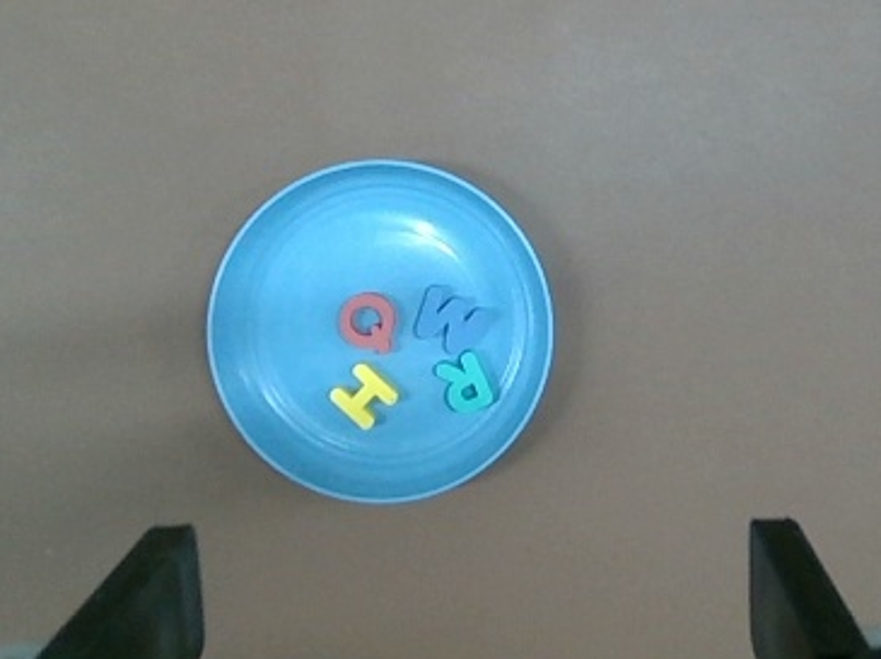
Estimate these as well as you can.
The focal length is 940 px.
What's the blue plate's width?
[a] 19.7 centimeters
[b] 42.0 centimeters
a
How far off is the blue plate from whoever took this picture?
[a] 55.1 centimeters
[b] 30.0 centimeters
a
